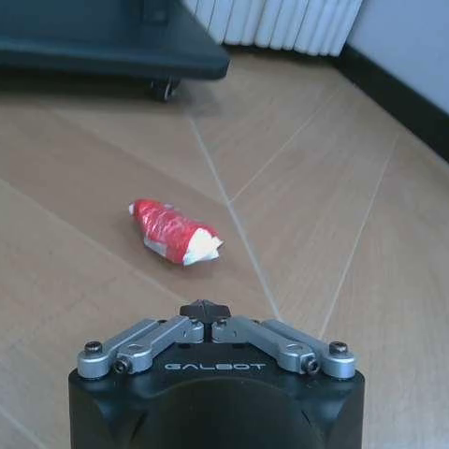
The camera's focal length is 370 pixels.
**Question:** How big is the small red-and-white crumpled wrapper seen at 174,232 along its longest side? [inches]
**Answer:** 3.8

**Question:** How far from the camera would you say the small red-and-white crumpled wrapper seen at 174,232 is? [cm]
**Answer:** 32.9

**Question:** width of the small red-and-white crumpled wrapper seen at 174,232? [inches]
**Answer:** 1.7

